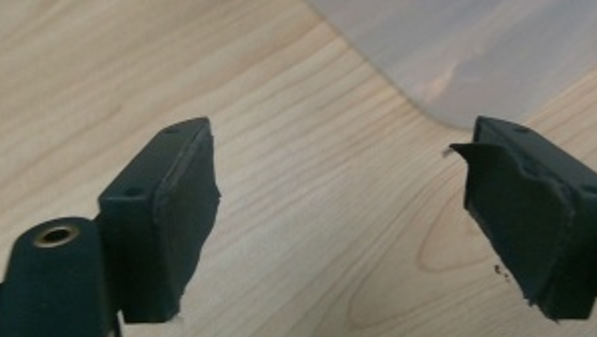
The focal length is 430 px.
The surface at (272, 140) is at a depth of 6.9 inches.
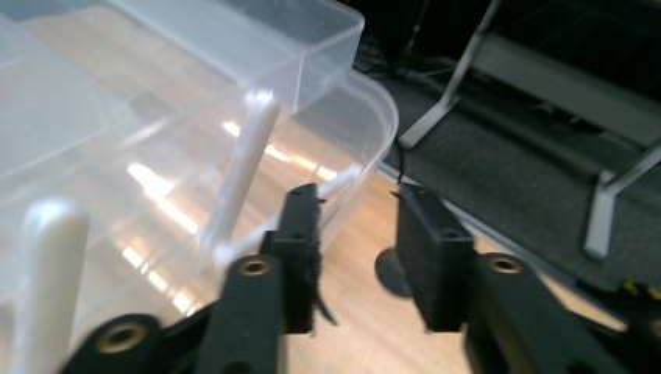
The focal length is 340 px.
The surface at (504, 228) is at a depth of 47.9 inches.
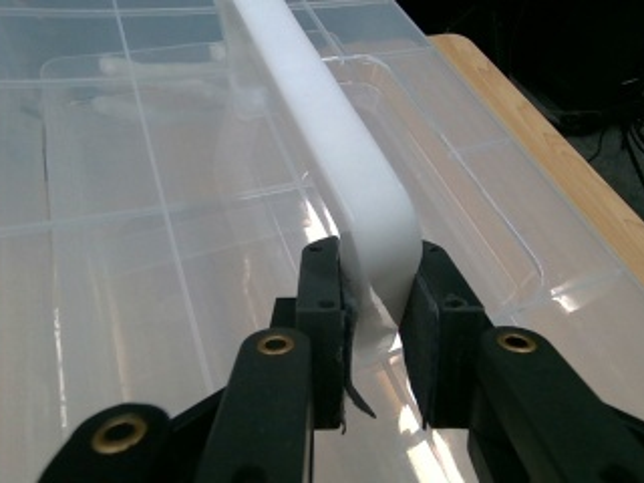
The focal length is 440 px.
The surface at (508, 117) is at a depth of 18.4 inches.
